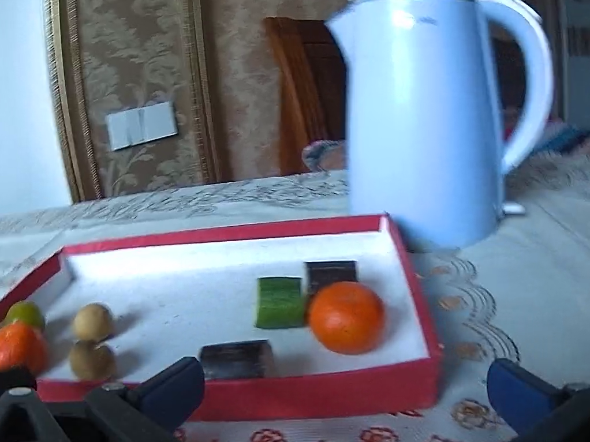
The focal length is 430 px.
<question>In image terms, which way, left or right, should the gripper shift to go from the orange near (x=347, y=311) over to the yellow-green fruit near (x=23, y=311)?</question>
<answer>left</answer>
<question>If someone pokes the left side of the yellow-green fruit near (x=23, y=311) from the camera's perspective, does it slide closer or farther with respect to the pale blue kettle?</question>
<answer>closer</answer>
<question>If the items were listed from top to bottom as they appear in the image, would the pale blue kettle come after the orange near (x=347, y=311)?</question>
<answer>no</answer>
<question>If the arm drove the camera straight at either of the orange near (x=347, y=311) or the pale blue kettle at the same speed, which would leave more time to stop before impact?</question>
<answer>the pale blue kettle</answer>
<question>Is it a mistake to try to cover the orange near (x=347, y=311) with a cloth cut exactly to the outline of the pale blue kettle?</question>
<answer>no</answer>
<question>If you ran a tape measure from the lens to each object, which of the orange near (x=347, y=311) or the pale blue kettle would give the smaller reading?</question>
<answer>the orange</answer>
